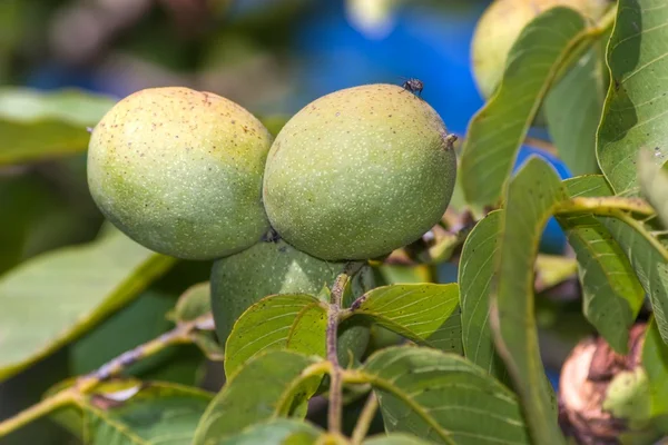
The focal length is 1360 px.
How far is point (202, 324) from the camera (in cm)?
42.3
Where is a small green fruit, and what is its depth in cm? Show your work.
Location: (359, 174)
Edges: (269, 216), (445, 131)
Apparent size = √((445 - 269)² + (216 - 131)²) = 195 px
True size ≈ 4.9 cm
Distance = focal length × true size / apparent size = 1360 × 4.9 / 195 = 34.2 cm
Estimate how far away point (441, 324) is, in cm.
34.2
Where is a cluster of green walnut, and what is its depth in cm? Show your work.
Location: (272, 187)
Edges: (91, 187), (452, 187)
Apparent size = 452 - 91 = 361 px
True size ≈ 9.3 cm
Distance = focal length × true size / apparent size = 1360 × 9.3 / 361 = 35.0 cm
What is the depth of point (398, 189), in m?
0.334
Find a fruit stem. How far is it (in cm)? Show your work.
Location: (333, 349)
Edges: (331, 432), (349, 263)
Apparent size = √((349 - 331)² + (432 - 263)²) = 170 px
True size ≈ 4.0 cm
Distance = focal length × true size / apparent size = 1360 × 4.0 / 170 = 32.0 cm
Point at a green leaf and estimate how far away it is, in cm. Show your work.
Location: (520, 292)
Edges: (529, 158), (536, 441)
Apparent size = √((536 - 529)² + (441 - 158)²) = 283 px
True size ≈ 6.1 cm
Distance = focal length × true size / apparent size = 1360 × 6.1 / 283 = 29.3 cm
